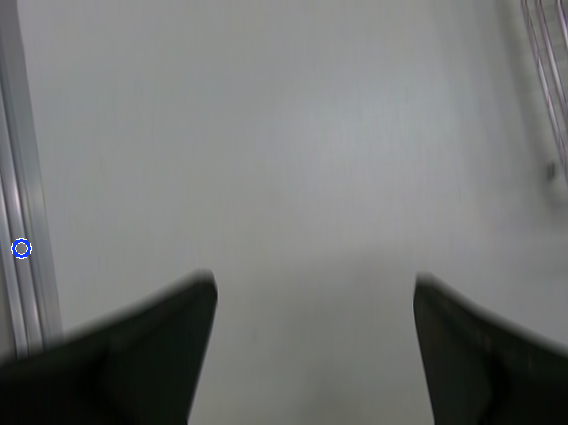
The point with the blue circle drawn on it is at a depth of 34.9 cm.
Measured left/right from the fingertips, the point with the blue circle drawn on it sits 25.8 cm left.
